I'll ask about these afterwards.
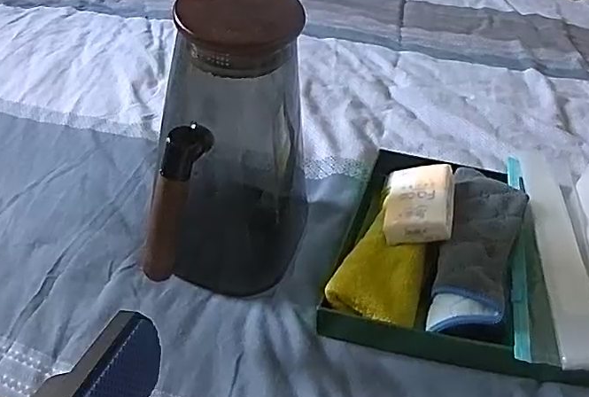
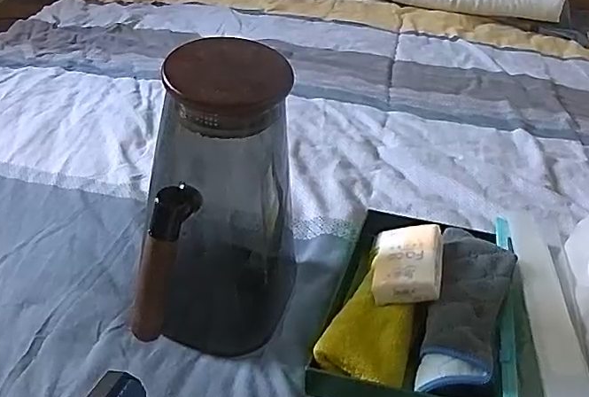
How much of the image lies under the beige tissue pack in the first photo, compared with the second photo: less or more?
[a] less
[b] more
b
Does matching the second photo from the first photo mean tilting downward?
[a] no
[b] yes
a
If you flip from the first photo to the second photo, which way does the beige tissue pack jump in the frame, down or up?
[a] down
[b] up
a
